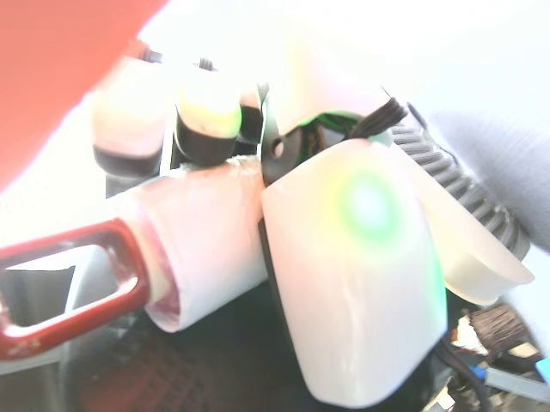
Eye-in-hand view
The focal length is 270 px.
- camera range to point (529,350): 33 cm
